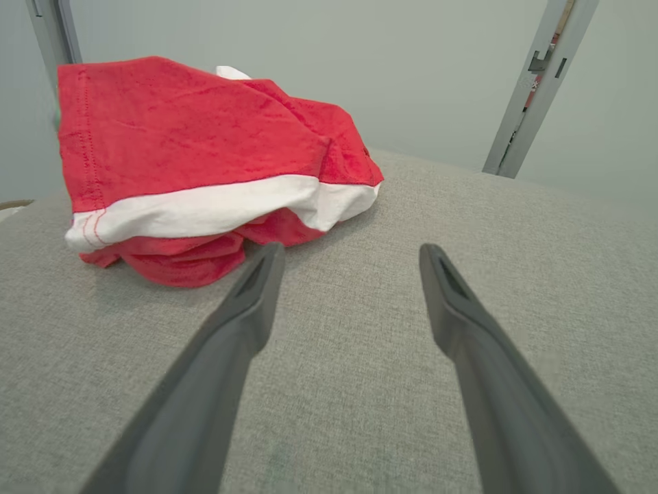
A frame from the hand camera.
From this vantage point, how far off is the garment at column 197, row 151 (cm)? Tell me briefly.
Looking through the camera, the garment at column 197, row 151 is about 20.6 cm away.

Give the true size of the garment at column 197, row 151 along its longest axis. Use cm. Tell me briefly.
Physically, the garment at column 197, row 151 is about 21.4 cm in length.

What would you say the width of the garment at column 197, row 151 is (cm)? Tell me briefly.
The physical width of the garment at column 197, row 151 comes out to 13.1 cm.

